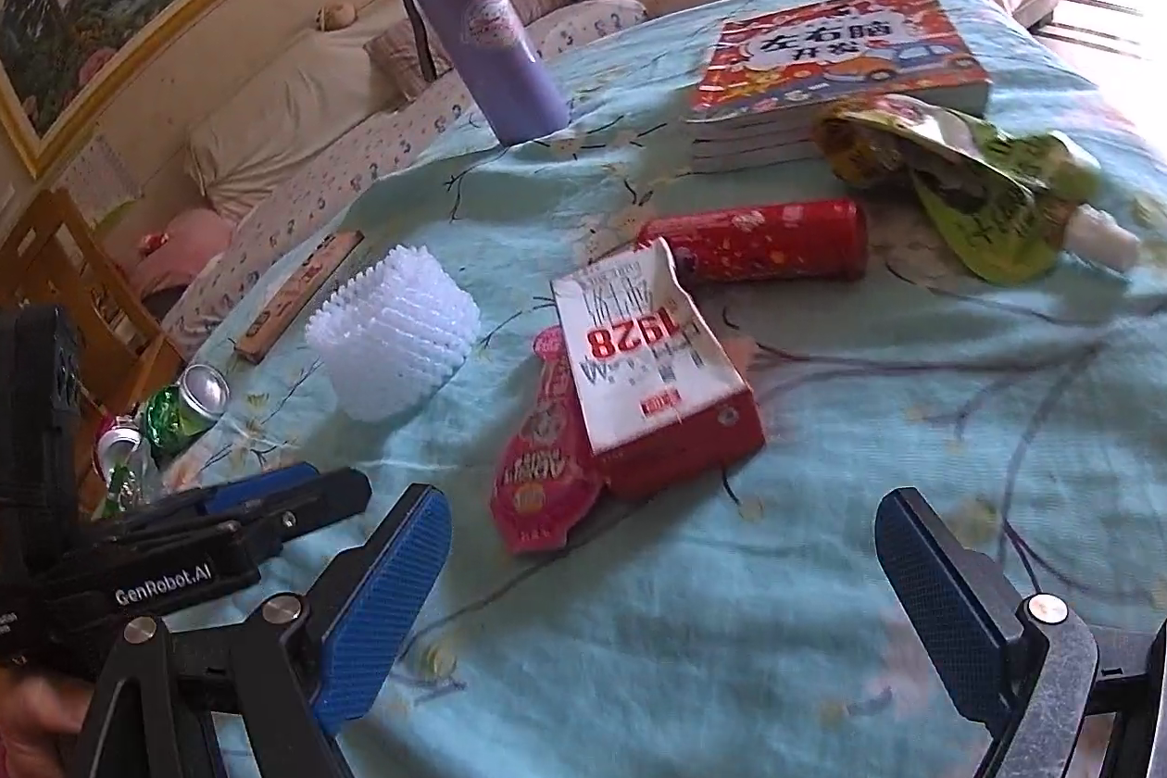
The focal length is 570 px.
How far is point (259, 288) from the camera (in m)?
0.519
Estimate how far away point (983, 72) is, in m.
0.225
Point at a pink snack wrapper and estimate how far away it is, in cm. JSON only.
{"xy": [540, 472], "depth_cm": 17.9}
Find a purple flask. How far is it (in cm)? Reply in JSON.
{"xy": [484, 40], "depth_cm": 37.3}
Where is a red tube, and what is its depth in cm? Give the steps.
Position in the image: (762, 244)
Endpoints: (670, 247), (868, 238)
Size in the image = √((868 − 670)² + (247 − 238)²) = 198 px
Physical size ≈ 7.6 cm
Depth = focal length × physical size ÷ size in the image = 570 × 7.6 ÷ 198 = 21.9 cm
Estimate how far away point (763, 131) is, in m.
0.273
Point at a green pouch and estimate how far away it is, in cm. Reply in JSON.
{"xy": [970, 188], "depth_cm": 19.0}
